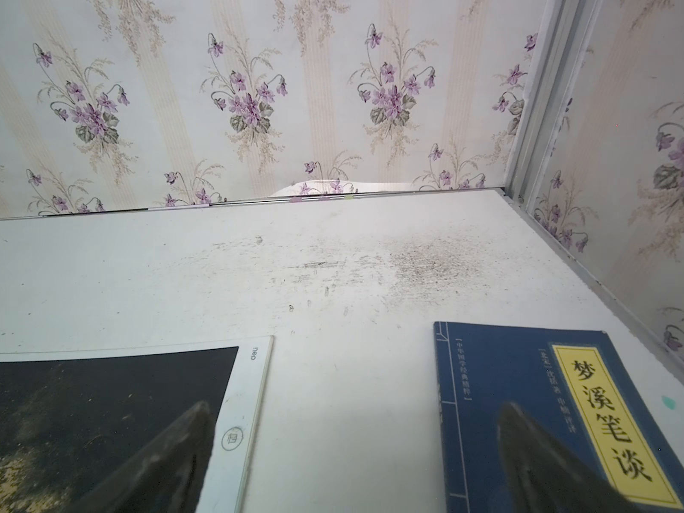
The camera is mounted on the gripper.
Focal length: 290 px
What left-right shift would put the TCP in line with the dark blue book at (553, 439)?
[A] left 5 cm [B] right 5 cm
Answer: B
